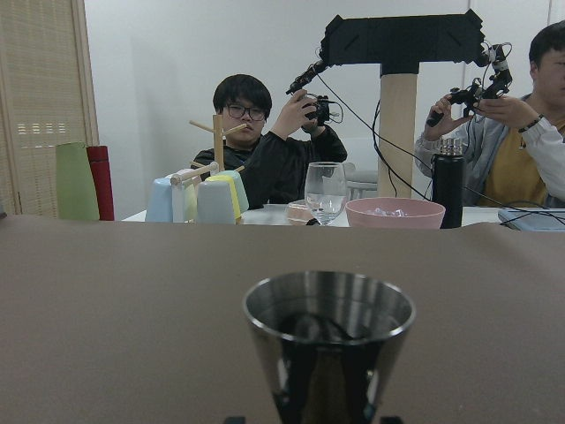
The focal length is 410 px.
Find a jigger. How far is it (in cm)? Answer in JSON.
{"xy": [328, 330], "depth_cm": 15.7}
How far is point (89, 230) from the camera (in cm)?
65.2
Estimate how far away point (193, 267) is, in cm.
48.5
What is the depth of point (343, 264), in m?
0.49
